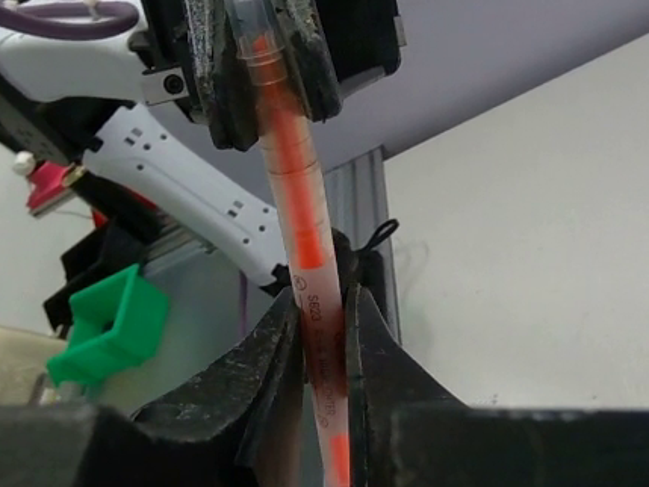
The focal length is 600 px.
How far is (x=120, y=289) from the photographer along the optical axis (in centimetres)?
84.6

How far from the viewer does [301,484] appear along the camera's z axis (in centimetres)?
8.8

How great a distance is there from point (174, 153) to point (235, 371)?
448mm

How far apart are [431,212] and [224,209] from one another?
0.29m

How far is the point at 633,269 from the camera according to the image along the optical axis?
20.31 inches

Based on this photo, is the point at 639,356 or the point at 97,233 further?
the point at 97,233

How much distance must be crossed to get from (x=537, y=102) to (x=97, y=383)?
0.72 meters

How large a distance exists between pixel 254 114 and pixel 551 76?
753 millimetres

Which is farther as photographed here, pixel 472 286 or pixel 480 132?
pixel 480 132

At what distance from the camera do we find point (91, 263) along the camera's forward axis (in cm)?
96.4

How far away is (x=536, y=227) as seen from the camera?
23.83 inches

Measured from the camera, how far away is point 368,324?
4.43 inches

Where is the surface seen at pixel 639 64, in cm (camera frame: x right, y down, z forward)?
(36.1, -20.6, 65.7)

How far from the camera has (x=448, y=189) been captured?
718 mm

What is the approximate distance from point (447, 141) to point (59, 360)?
0.60 m

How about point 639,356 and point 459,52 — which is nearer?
point 639,356

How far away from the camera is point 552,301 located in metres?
0.54

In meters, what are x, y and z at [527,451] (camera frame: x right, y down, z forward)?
(0.011, 0.011, 0.032)

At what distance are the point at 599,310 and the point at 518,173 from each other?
8.23 inches

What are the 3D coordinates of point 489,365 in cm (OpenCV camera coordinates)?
(15.2, 11.2, 54.4)

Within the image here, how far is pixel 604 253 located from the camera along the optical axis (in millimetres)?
542

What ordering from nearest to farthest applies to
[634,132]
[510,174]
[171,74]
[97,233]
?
[171,74]
[634,132]
[510,174]
[97,233]

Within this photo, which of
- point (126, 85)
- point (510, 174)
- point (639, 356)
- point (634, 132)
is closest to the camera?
point (126, 85)
